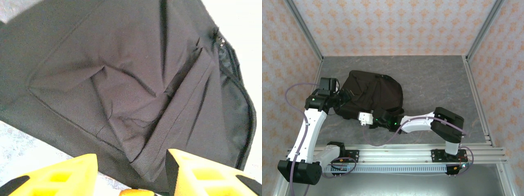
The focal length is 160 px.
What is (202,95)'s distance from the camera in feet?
0.912

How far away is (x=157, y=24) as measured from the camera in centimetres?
19.2

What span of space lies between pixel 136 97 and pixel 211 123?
185 mm

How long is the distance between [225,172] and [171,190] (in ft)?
0.100

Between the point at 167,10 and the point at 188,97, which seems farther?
the point at 188,97

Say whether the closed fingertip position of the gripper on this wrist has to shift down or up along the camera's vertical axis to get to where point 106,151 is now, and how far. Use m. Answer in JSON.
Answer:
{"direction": "down", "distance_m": 0.026}

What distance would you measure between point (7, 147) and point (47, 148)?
0.053 metres

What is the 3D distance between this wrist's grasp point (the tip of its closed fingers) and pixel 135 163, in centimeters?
9.9

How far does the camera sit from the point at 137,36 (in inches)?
7.00

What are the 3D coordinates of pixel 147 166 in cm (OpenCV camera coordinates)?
(2.2, 8.1, 19.0)

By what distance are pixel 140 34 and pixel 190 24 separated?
0.359 ft

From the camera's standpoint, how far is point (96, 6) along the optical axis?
161mm

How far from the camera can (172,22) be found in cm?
19.8

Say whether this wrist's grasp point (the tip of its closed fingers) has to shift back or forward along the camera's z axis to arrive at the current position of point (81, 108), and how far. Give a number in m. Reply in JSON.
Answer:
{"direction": "forward", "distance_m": 0.063}

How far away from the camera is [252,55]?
0.497m

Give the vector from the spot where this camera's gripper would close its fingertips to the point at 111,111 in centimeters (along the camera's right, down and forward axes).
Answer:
(-1.9, -2.2, 6.8)

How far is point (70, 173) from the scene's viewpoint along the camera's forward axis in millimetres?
68

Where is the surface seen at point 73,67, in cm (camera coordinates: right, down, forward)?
(-5.1, -2.8, 14.6)

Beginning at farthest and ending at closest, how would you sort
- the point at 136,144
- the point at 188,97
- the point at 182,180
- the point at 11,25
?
the point at 188,97, the point at 136,144, the point at 11,25, the point at 182,180

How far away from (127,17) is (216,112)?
230 millimetres

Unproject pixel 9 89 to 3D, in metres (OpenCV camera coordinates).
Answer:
(-0.099, -0.007, 0.131)

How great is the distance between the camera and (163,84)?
0.629 feet

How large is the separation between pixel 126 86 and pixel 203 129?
0.604 ft

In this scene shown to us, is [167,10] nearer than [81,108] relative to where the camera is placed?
No

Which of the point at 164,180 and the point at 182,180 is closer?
the point at 182,180

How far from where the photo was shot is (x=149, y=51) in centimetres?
18.3

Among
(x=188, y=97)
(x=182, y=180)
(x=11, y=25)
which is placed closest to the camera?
(x=182, y=180)
